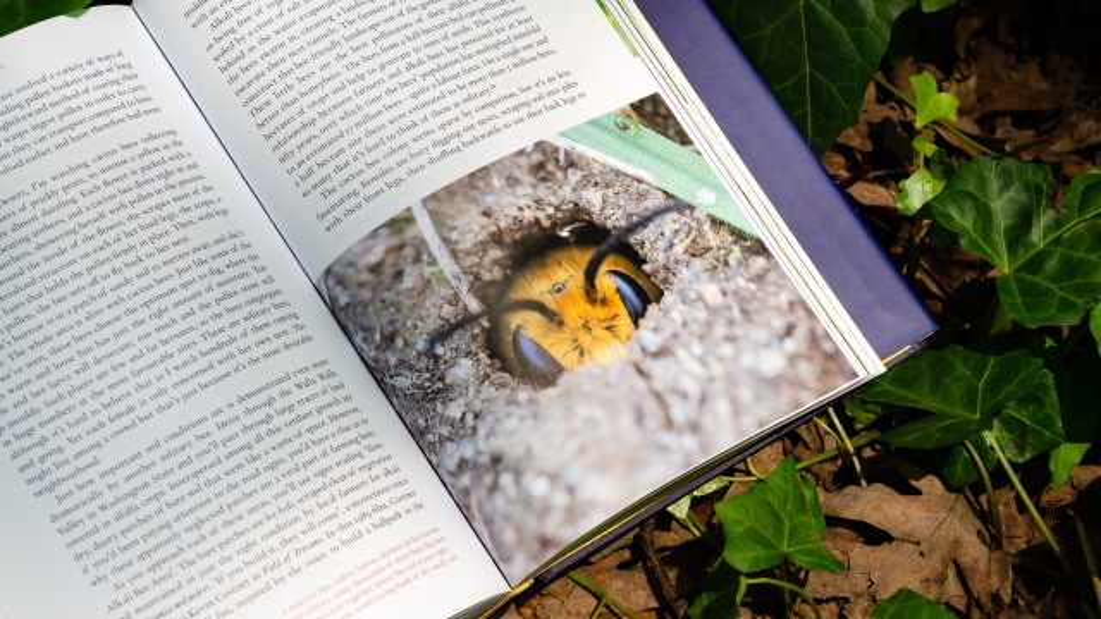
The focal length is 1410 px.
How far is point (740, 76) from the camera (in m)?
0.52
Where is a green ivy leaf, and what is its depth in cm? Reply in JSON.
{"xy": [953, 392], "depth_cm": 50.5}
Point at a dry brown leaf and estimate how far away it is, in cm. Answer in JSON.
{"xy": [917, 542], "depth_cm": 54.4}
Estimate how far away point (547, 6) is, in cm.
51.8
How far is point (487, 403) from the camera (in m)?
0.48
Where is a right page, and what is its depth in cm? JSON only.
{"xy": [582, 327], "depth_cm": 48.8}
